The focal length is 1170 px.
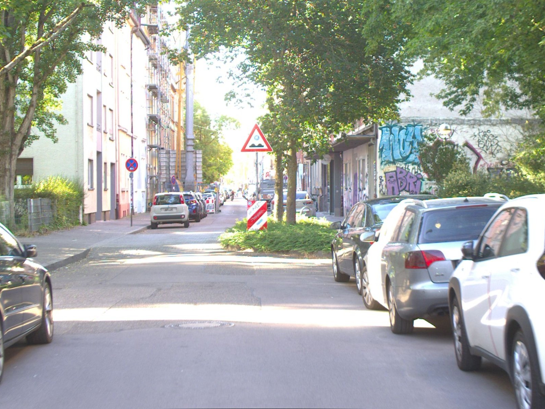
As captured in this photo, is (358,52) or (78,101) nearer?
(358,52)

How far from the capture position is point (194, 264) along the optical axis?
24246 millimetres

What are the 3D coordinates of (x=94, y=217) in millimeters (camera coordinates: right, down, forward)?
(-7350, 530, 48028)

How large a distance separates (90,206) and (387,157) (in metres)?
12.2

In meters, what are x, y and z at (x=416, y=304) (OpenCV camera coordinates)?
(1.48, 1.02, 12.03)

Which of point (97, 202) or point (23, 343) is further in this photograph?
point (97, 202)

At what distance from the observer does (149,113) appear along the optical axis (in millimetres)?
74605

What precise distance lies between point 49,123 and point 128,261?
1380 centimetres

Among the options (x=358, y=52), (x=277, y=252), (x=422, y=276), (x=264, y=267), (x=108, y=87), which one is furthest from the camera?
(x=108, y=87)

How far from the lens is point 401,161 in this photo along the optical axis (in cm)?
4667

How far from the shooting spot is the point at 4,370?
914cm

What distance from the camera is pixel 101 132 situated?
50598mm

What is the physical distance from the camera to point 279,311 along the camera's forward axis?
599 inches

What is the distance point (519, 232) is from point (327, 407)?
6.25 feet

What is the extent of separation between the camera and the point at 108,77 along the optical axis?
175 ft

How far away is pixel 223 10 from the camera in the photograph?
96.0 ft

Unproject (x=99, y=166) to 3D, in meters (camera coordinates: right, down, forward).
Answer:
(-7.64, -1.67, 51.55)

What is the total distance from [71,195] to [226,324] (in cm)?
3004

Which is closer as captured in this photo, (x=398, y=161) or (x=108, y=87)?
(x=398, y=161)

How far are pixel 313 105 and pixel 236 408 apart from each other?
2118 cm

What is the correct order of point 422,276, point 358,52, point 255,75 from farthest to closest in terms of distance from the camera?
1. point 255,75
2. point 358,52
3. point 422,276

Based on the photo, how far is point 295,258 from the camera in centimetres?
2653

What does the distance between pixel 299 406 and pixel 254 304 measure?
7.52 metres
